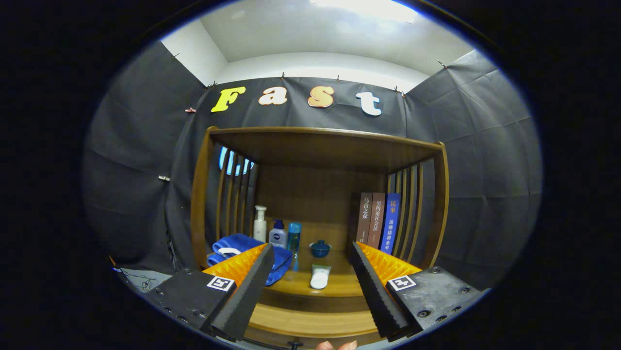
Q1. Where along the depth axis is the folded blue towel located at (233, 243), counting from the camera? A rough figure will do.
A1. roughly 34 cm

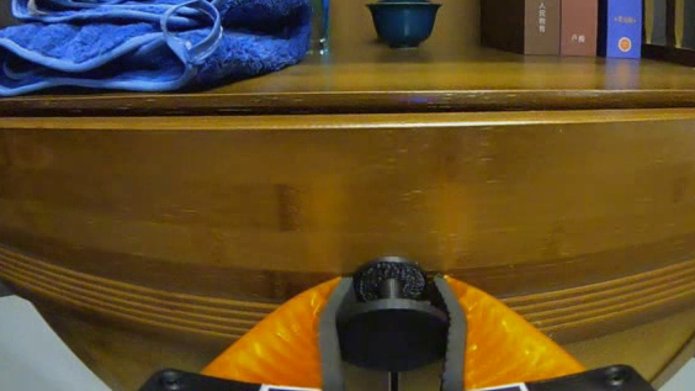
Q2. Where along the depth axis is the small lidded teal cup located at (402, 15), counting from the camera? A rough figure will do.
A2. roughly 33 cm

